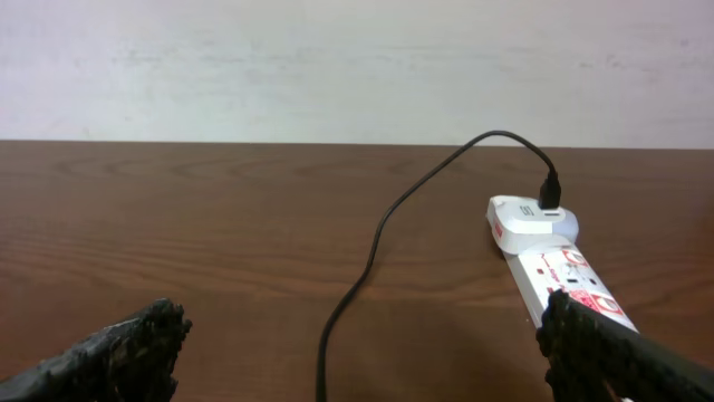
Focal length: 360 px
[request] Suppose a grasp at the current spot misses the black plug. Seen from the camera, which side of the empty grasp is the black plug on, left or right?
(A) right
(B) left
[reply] (A)
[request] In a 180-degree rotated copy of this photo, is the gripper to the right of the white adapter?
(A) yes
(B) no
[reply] (A)
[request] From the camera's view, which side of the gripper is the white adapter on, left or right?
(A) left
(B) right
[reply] (B)
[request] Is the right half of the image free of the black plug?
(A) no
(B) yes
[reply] (A)
